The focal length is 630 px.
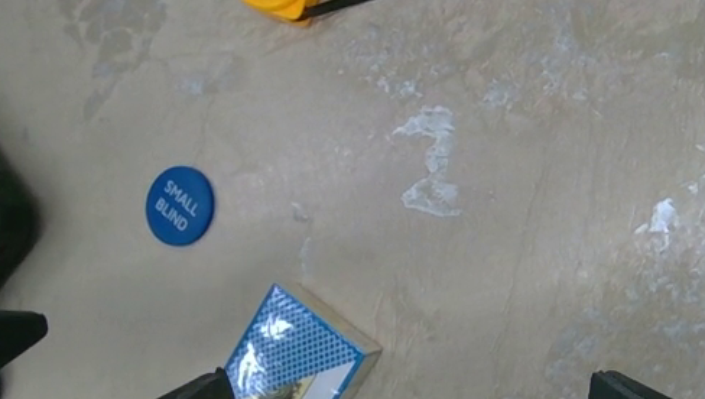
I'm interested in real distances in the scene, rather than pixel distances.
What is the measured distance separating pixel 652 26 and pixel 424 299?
6.87 inches

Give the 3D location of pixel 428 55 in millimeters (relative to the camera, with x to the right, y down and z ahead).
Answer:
(41, -77, 336)

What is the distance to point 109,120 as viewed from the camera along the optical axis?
42.9 centimetres

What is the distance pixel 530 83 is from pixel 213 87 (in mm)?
193

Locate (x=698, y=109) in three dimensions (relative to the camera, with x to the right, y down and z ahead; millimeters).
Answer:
(159, -42, 275)

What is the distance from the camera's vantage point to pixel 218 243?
15.03 inches

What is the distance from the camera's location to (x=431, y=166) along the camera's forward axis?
32.9 centimetres

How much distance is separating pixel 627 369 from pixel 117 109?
0.345 m

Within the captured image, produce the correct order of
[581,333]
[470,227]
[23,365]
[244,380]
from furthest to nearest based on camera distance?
[23,365] > [244,380] > [470,227] > [581,333]

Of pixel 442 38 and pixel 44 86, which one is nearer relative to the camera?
pixel 442 38

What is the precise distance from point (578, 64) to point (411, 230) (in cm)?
11.9

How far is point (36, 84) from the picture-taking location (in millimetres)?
461

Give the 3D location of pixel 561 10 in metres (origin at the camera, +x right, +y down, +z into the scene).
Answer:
(0.104, -0.094, 0.308)

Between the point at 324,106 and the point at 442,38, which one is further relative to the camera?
the point at 324,106

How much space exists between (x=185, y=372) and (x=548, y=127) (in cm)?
25.3

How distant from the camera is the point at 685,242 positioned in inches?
10.68

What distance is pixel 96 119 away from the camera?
43.4 centimetres

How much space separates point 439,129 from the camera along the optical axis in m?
0.329

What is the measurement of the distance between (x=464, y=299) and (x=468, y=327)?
0.046 feet

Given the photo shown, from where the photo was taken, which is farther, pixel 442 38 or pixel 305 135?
pixel 305 135

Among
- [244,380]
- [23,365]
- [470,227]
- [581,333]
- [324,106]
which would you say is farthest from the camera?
[23,365]

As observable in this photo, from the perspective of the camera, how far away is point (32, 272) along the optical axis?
445 millimetres

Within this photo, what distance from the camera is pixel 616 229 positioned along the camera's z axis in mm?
285
